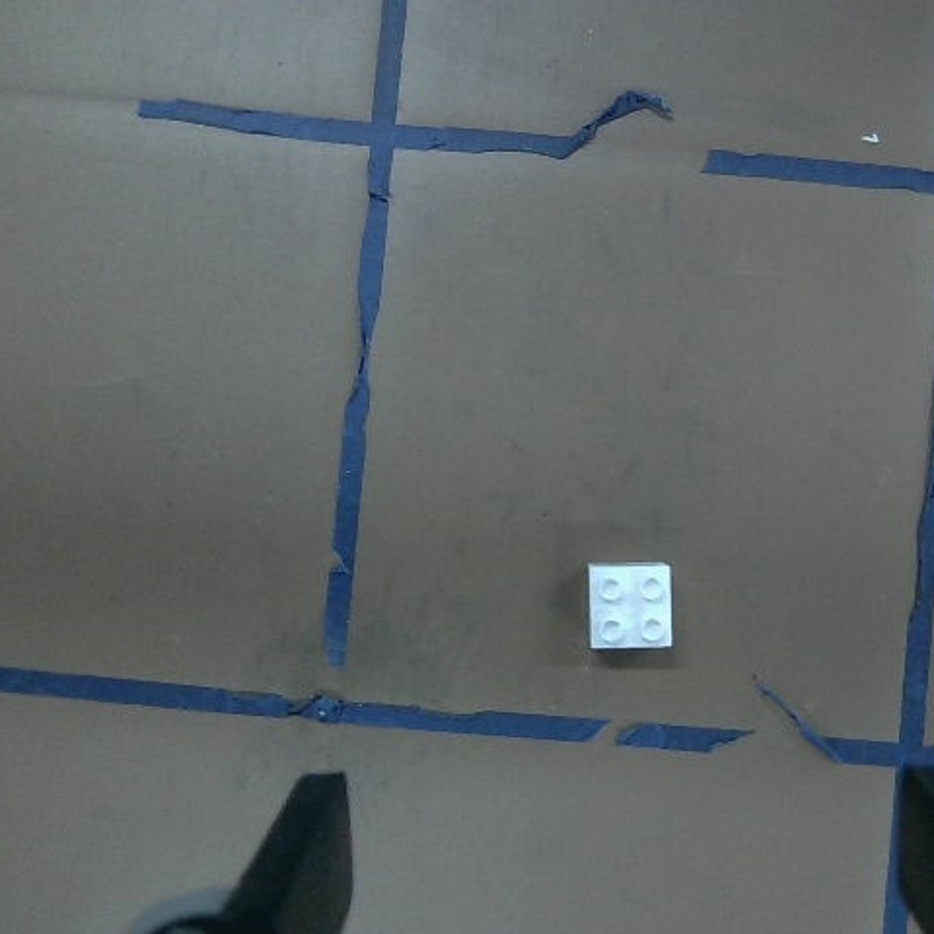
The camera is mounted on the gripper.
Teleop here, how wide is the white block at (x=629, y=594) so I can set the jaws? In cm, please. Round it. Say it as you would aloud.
Three centimetres.

